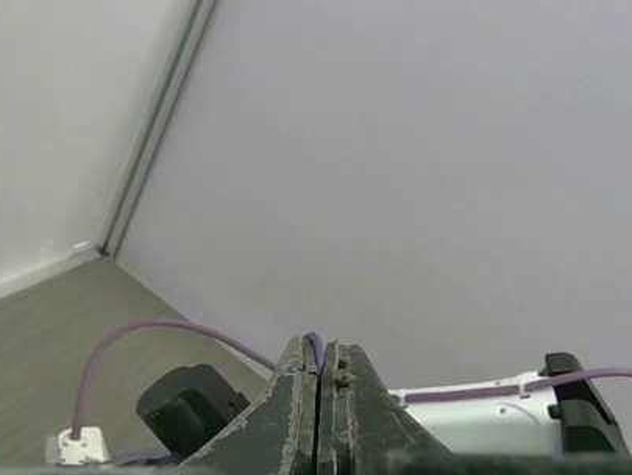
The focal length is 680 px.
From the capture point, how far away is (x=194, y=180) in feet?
3.445

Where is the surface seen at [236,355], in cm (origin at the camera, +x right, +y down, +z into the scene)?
(-12.4, 18.4, 105.4)

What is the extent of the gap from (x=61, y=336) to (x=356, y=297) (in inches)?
16.19

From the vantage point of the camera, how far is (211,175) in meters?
1.035

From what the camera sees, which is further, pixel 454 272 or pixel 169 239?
pixel 169 239

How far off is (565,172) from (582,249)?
99 millimetres

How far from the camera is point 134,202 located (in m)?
1.100

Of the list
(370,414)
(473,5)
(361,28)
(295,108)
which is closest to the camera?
(370,414)

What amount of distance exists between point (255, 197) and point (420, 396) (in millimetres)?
527

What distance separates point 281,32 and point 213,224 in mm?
309

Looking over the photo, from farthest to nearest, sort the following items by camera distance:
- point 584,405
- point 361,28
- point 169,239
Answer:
1. point 169,239
2. point 361,28
3. point 584,405

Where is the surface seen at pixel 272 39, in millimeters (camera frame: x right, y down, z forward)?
(-59, -270, 938)

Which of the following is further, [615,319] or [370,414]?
[615,319]

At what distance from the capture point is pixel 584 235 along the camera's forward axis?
82.6cm

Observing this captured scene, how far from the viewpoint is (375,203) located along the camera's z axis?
0.934 meters

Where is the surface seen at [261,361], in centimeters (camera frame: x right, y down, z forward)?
(-8.3, 19.1, 103.8)

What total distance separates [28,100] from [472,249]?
574 mm

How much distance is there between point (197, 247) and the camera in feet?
3.537

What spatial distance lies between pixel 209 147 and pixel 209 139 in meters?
0.012

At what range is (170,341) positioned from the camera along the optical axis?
1.012m

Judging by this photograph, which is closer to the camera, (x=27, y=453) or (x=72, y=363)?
(x=27, y=453)

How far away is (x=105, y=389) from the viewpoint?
2.880 feet

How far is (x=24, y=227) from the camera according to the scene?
0.929 meters
